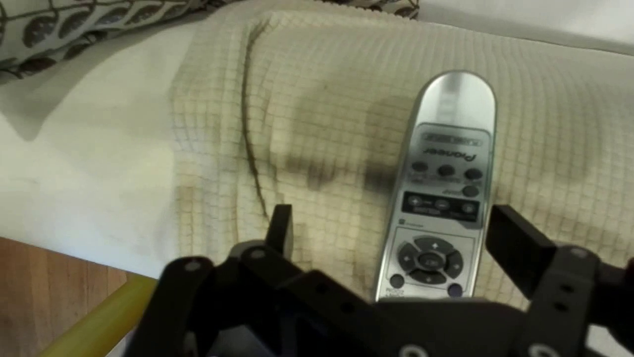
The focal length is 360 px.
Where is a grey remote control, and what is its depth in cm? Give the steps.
Pixel: (441, 217)
Edge pixels: (396, 181), (489, 199)
Size in the image = sqrt((489 - 396)^2 + (199 - 181)^2) = 95 px
Actual size: about 4.3 cm
Distance from the camera = focal length * actual size / size in the image = 360 * 4.3 / 95 = 16.3 cm
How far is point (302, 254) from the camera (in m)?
0.201
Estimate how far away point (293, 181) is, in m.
0.197
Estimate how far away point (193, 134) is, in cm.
19.1
